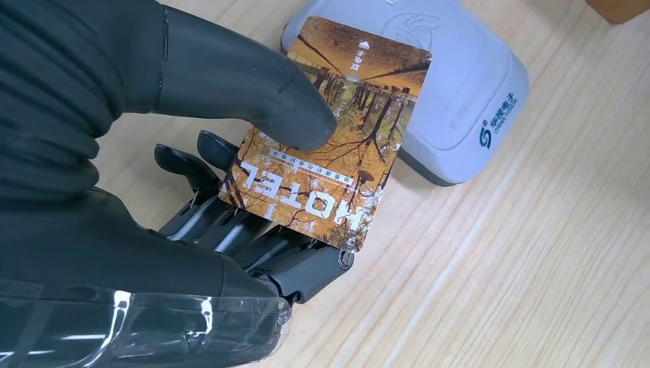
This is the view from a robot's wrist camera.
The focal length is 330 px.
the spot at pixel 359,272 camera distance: 7 in
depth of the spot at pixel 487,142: 7 in
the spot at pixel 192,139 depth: 7 in
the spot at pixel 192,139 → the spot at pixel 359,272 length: 4 in
